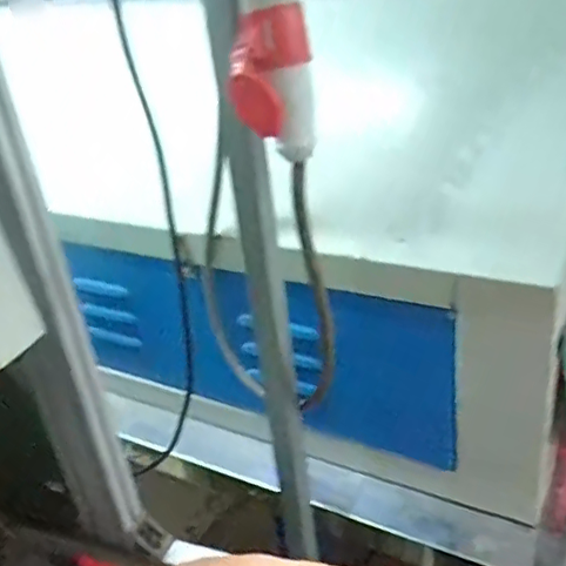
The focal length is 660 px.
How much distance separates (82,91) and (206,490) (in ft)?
2.13

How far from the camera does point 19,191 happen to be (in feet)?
1.69

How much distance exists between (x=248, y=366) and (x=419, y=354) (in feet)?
0.81

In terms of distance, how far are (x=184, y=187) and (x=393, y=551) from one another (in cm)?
54.7

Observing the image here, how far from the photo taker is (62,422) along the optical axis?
64.0 cm

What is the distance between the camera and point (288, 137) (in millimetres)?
575

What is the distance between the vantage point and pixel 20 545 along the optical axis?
674 millimetres

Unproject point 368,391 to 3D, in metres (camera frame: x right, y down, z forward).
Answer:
(0.112, 0.143, 0.869)

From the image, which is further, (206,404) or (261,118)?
(206,404)

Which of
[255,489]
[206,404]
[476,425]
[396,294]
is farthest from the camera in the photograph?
[206,404]

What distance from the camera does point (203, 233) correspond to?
87.4 centimetres

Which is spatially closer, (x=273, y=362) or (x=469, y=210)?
(x=273, y=362)

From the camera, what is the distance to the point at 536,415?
32.07 inches

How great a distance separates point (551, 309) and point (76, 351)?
1.580 ft

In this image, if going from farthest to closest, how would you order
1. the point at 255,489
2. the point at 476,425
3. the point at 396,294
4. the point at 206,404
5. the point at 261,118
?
the point at 206,404, the point at 255,489, the point at 476,425, the point at 396,294, the point at 261,118

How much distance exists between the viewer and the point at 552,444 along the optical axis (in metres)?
0.85

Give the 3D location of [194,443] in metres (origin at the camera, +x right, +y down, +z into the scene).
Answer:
(-0.148, 0.267, 1.090)

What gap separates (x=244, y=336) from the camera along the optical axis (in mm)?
912

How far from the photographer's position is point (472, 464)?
86.8 centimetres

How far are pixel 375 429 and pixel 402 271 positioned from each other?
0.870 ft

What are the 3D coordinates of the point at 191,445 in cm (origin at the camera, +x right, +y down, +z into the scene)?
(-15.2, 27.2, 109.5)

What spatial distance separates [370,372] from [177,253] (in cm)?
30.6

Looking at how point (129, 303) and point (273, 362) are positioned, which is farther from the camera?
point (129, 303)
